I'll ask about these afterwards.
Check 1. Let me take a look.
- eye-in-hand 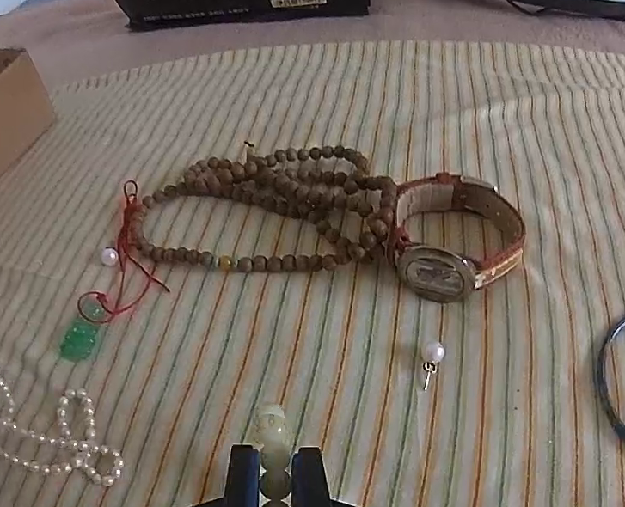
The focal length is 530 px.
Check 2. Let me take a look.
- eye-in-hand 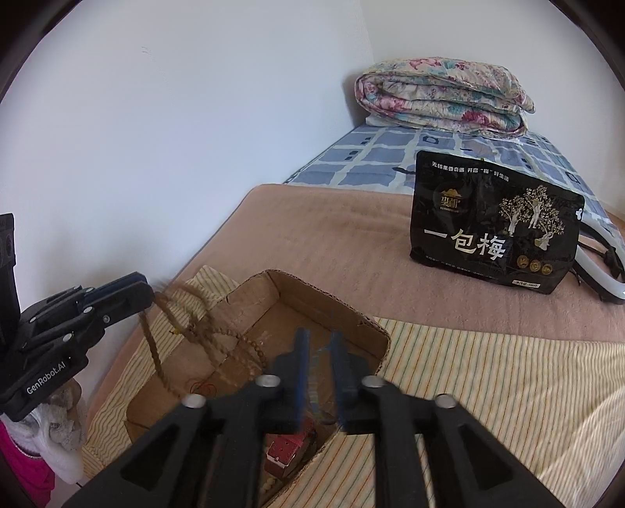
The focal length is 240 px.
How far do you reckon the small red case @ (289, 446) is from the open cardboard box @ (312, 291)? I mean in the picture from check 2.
0.147 m.

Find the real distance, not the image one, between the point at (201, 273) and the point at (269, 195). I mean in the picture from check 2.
0.237 m.

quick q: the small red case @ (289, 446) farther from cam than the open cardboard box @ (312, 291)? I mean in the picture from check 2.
No.

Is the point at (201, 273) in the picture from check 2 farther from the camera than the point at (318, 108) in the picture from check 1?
Yes.

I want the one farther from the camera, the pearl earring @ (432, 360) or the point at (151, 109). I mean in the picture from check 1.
The point at (151, 109).

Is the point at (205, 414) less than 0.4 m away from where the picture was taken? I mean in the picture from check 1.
Yes.

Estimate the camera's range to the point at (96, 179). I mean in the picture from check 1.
0.297 m.

